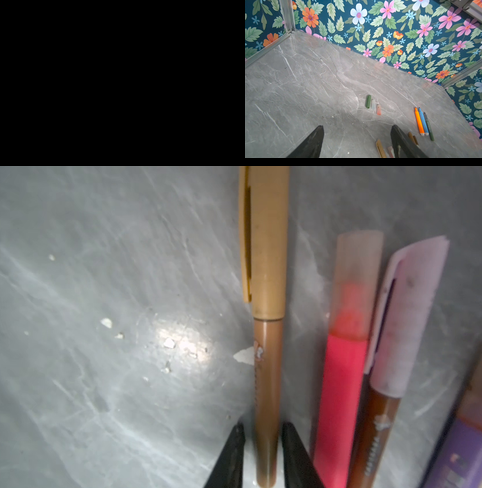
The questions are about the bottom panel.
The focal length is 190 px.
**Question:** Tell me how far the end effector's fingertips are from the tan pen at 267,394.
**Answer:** 2.6 cm, roughly.

